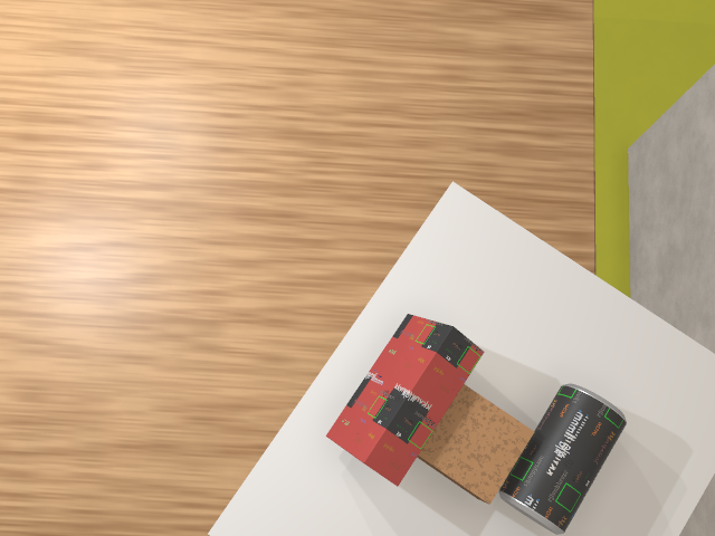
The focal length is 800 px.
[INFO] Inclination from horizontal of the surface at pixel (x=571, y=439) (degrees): 16 degrees
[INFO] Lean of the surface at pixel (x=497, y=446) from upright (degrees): 90 degrees
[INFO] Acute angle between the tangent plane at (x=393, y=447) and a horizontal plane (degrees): 28 degrees
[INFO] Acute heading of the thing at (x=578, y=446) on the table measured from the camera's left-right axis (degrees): 57 degrees
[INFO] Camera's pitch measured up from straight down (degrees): 12 degrees
